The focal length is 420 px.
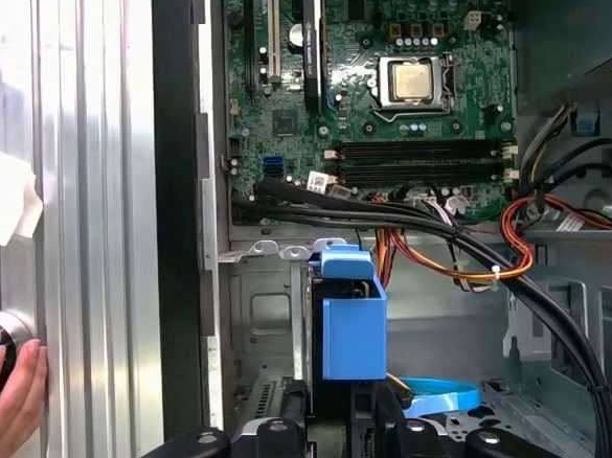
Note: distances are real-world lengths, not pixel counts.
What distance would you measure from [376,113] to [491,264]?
15.6 centimetres

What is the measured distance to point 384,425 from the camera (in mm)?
114

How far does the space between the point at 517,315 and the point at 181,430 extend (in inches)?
9.66

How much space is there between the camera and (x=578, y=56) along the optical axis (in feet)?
0.90

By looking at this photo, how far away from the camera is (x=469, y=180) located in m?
0.34

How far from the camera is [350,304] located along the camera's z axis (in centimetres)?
12.3

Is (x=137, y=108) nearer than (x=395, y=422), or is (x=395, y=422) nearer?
(x=395, y=422)

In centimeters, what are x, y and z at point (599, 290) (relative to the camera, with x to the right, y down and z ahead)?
(18.1, 3.8, 24.8)

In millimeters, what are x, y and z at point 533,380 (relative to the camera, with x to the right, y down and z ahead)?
(186, 124, 331)

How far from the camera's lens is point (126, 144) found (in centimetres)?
37.0

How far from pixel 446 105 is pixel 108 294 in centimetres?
33.7

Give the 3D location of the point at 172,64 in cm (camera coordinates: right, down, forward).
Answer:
(-6.3, -7.8, 19.5)

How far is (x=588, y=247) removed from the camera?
258 millimetres

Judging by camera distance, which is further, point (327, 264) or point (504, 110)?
point (504, 110)

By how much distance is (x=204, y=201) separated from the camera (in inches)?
7.90

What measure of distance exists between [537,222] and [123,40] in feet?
1.27

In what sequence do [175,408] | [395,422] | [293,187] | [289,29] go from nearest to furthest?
1. [395,422]
2. [175,408]
3. [293,187]
4. [289,29]

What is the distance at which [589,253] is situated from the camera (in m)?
0.26

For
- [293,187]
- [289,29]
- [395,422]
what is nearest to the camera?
[395,422]

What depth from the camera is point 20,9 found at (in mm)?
373

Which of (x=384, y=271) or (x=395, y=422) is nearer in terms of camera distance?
(x=395, y=422)

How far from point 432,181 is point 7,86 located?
38.2cm

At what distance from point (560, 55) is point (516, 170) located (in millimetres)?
89
